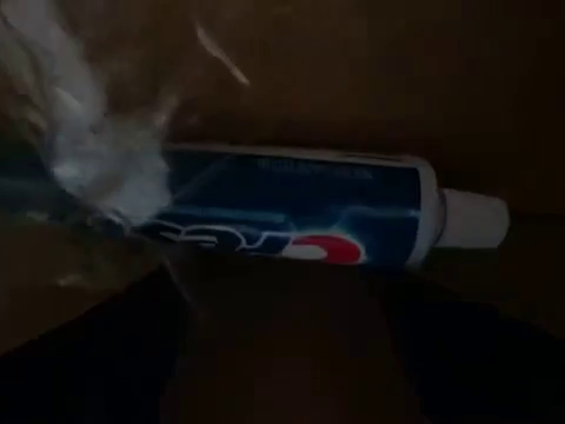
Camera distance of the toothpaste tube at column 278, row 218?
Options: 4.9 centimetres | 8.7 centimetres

8.7 centimetres

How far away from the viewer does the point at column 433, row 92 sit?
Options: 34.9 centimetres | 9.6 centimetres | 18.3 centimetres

9.6 centimetres

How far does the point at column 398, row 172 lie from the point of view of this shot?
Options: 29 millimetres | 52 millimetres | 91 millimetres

91 millimetres

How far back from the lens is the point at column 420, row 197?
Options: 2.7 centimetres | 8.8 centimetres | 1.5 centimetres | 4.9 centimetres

8.8 centimetres

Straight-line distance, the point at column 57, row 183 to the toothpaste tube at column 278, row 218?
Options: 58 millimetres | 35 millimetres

58 millimetres

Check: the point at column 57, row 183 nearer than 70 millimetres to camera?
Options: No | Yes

No

